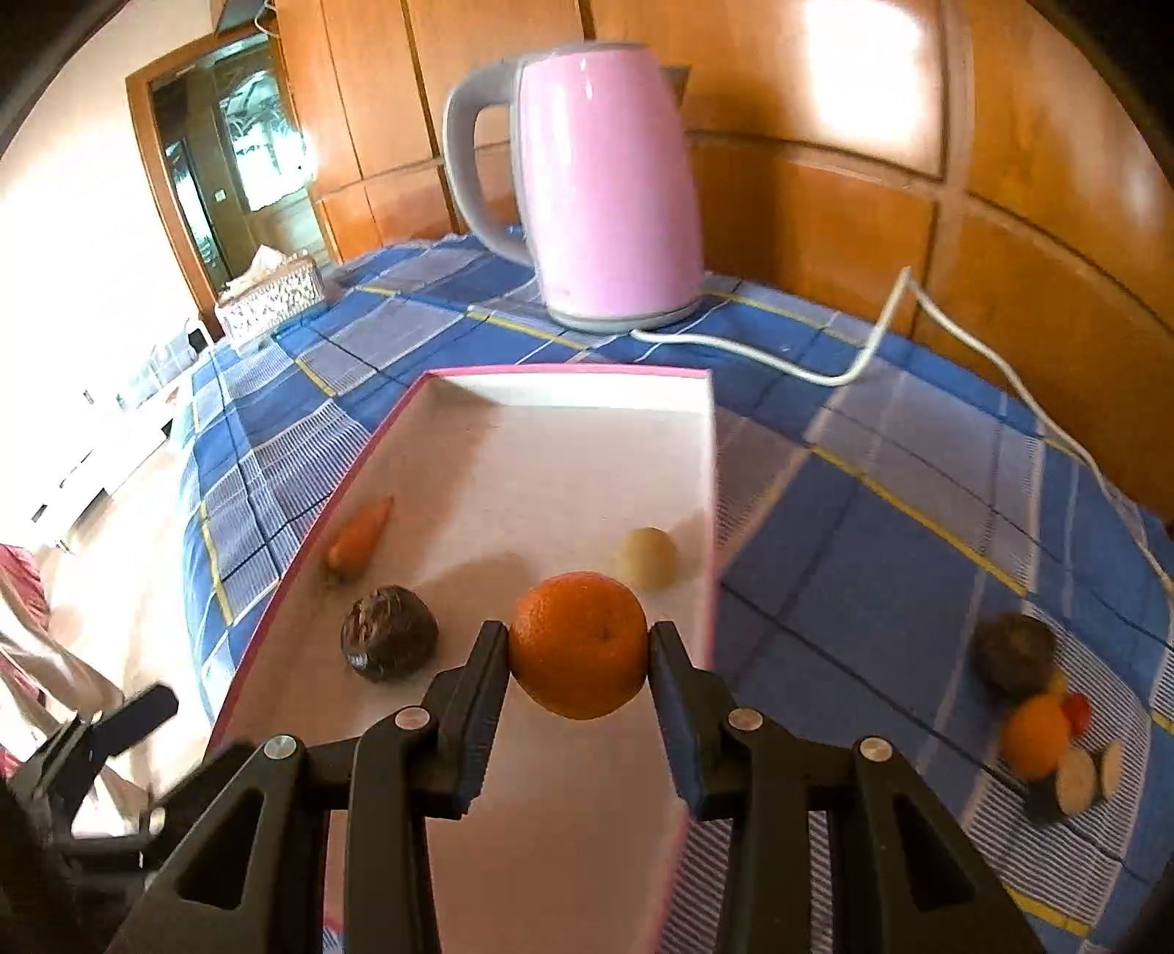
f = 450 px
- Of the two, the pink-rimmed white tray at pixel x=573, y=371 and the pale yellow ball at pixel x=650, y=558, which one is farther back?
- The pink-rimmed white tray
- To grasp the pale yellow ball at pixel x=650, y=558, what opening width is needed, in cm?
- 2.4 centimetres
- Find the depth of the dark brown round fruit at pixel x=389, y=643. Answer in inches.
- 6.3 inches
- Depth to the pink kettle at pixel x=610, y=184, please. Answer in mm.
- 255 millimetres
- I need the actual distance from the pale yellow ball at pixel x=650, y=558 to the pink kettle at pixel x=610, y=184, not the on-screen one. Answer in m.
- 0.259 metres
